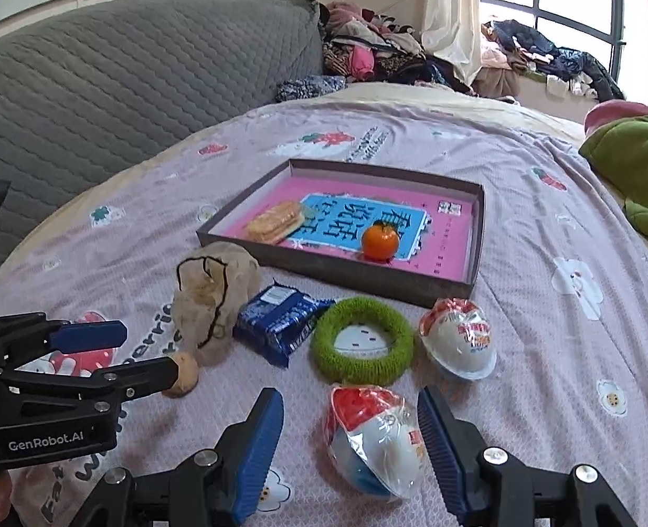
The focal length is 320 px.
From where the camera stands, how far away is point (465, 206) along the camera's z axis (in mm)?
404

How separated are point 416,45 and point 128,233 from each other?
2090mm

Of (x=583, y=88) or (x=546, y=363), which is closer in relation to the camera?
(x=546, y=363)

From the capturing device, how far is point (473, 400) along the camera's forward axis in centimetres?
18.8

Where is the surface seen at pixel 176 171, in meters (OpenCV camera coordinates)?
(-0.311, -0.202, 0.613)

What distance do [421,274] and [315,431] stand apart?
0.497 ft

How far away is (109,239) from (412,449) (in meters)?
0.50

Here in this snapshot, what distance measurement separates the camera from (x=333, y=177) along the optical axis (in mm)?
489

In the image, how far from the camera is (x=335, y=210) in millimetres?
415

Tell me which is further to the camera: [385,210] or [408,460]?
[385,210]

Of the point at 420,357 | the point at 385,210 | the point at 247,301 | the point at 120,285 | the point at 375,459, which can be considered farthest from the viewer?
the point at 385,210

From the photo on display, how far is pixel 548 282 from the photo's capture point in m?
0.28

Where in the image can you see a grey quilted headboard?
(94, 102)

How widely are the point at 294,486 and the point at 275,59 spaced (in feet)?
5.11

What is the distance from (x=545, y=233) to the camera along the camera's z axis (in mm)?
348

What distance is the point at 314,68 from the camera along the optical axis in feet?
5.04

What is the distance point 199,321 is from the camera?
0.23 metres

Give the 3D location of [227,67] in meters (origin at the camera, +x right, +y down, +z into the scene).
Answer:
(-0.377, -0.756, 1.029)
